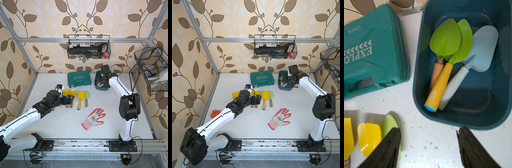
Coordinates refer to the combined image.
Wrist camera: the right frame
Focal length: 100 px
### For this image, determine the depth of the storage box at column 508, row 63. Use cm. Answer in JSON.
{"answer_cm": 17.5}

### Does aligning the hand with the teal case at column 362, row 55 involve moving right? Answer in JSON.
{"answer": false}

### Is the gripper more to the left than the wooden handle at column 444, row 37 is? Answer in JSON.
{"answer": true}

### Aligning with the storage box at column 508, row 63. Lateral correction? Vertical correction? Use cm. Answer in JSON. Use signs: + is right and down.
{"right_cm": 13.4, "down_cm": -2.5}

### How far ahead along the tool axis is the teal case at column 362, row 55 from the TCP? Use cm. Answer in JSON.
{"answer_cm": 18.4}

